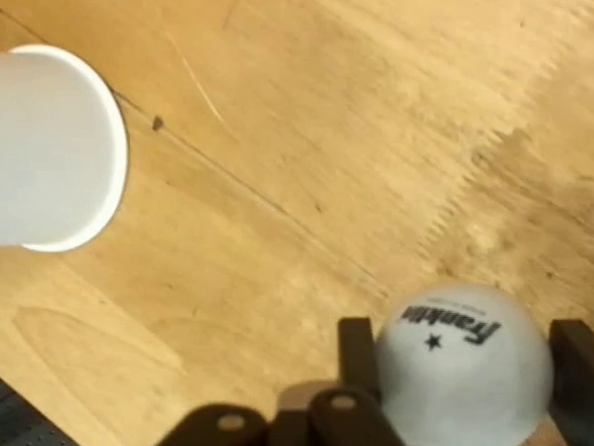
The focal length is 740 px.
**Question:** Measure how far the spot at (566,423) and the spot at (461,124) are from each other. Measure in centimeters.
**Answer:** ~13.4 cm

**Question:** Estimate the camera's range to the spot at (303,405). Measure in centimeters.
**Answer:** ~13.5 cm

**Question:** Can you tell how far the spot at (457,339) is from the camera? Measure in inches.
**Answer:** ~5.9 in

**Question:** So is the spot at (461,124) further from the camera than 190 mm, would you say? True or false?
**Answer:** true

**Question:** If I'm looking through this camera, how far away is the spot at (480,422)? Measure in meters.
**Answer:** ~0.148 m

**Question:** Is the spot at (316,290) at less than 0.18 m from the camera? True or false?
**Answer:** false

